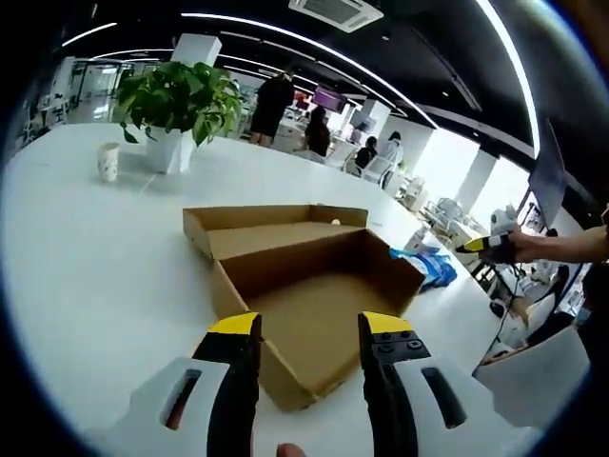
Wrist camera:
Quick sanity check: the spot at pixel (219,273) more than 9 centimetres out from the camera? Reply YES or NO. -> YES
Could you estimate how far the spot at pixel (309,354) is from the camera? Answer in centimetres. -> about 21.4 centimetres
Say the depth of the spot at pixel (166,291). Answer in centimetres. -> about 19.8 centimetres
